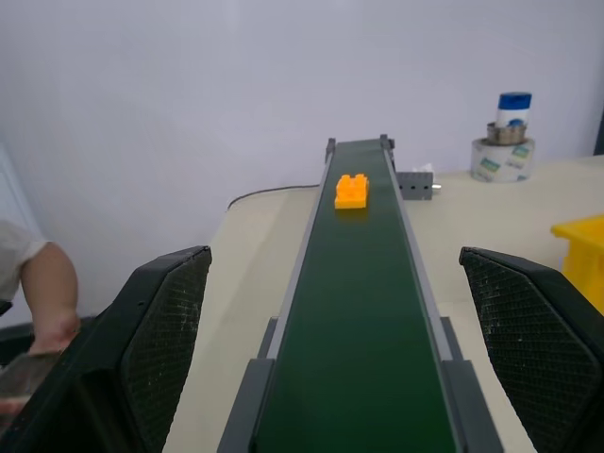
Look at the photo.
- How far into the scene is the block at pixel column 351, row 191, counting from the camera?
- It's roughly 36.5 cm from the lens.
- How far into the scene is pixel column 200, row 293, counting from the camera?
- It's roughly 9.6 cm from the lens.
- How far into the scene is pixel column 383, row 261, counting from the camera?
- It's roughly 26.0 cm from the lens.
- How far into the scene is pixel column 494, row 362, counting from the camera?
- It's roughly 8.6 cm from the lens.
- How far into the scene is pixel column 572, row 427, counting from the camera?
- It's roughly 6.1 cm from the lens.
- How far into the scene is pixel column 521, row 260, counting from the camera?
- It's roughly 8.5 cm from the lens.
